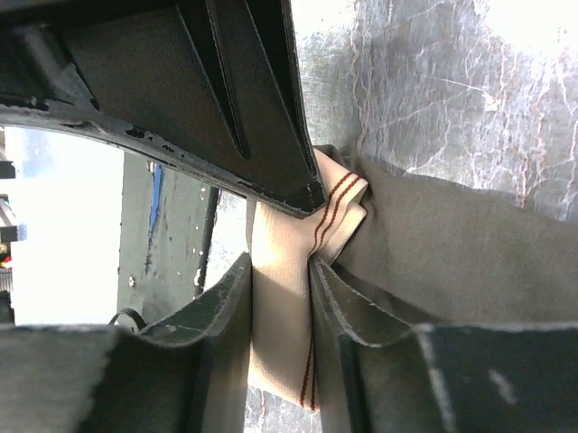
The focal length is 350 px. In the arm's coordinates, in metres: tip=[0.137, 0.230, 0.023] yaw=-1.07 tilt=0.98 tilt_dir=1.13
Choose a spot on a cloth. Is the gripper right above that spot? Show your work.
Cloth: pixel (282, 241)
Going straight down, the gripper lands at: (309, 258)
Error right in the image ≈ 0.015 m, after correcting for the viewing angle (in raw pixels, the point is left of the landing spot)
Error up in the image ≈ 0.016 m
Image right, in the arm's axes = (cos(yaw), sin(yaw)) = (cos(-1.07), sin(-1.07)) = (0.480, -0.877)
Image up, in the arm's axes = (-sin(yaw), cos(yaw)) = (0.877, 0.480)
Move = error right · image right + error up · image up = 0.015 · (0.480, -0.877) + 0.016 · (0.877, 0.480) = (0.021, -0.005) m
Goal = tip + move = (0.137, 0.230) + (0.021, -0.005) = (0.158, 0.225) m
Length of the move = √(0.021² + (-0.005)²) = 0.022 m
Lined up (within 0.02 m)? 0.022 ≥ 0.02, so no
